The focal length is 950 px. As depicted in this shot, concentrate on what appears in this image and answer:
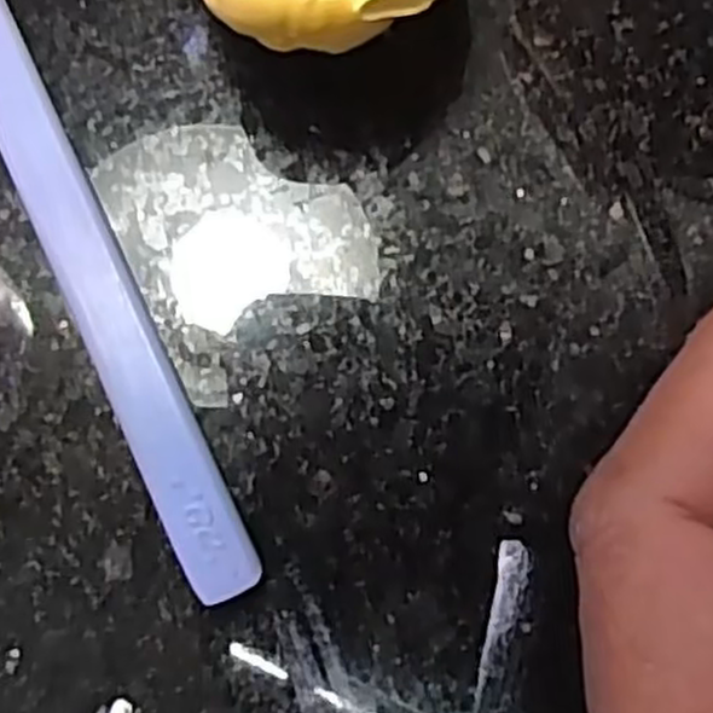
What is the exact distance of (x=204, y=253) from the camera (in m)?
0.136

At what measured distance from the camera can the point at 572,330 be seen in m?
0.135

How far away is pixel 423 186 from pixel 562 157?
2.1cm

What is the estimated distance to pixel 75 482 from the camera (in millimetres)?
129

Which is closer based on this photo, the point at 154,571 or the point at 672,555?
the point at 672,555

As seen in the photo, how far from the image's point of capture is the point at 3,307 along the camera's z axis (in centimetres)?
13.4

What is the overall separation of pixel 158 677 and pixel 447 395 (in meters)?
0.053

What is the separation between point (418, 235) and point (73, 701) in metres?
0.078

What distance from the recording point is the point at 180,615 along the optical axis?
0.126 metres

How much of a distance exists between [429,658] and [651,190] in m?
0.073

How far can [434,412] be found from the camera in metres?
0.132

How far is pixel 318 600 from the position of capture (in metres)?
0.126

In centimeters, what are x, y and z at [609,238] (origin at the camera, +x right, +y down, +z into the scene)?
(3.6, -1.7, 13.8)

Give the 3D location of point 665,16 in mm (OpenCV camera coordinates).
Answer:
(47, -52, 145)

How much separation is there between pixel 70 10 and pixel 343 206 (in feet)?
0.173

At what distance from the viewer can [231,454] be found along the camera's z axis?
0.130 metres

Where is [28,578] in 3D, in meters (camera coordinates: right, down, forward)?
(-0.044, 0.029, 0.126)

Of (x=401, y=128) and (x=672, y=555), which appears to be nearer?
(x=672, y=555)

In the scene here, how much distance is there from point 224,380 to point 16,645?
0.044m

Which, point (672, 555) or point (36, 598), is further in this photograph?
point (36, 598)

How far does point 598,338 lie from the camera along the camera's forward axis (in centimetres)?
13.5
